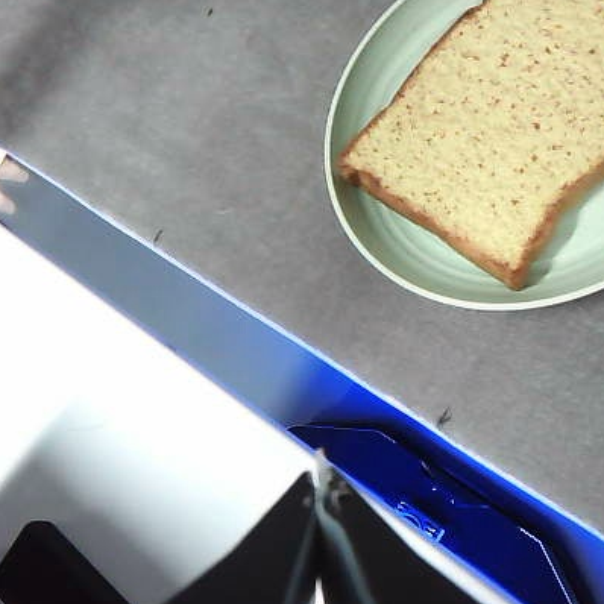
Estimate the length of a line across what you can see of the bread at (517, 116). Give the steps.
Actual size ≈ 11.1 cm
Edges: (429, 50), (601, 178)
Size in the image = √((601 − 429)² + (178 − 50)²) = 214 px
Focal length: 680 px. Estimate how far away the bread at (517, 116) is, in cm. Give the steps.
Depth = focal length × actual size ÷ size in the image = 680 × 11.1 ÷ 214 = 35.3 cm
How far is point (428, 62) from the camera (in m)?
0.35
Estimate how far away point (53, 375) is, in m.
0.45
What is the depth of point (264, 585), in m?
0.09
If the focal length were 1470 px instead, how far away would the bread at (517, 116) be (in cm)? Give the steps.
Depth = focal length × actual size ÷ size in the image = 1470 × 11.1 ÷ 214 = 76.2 cm
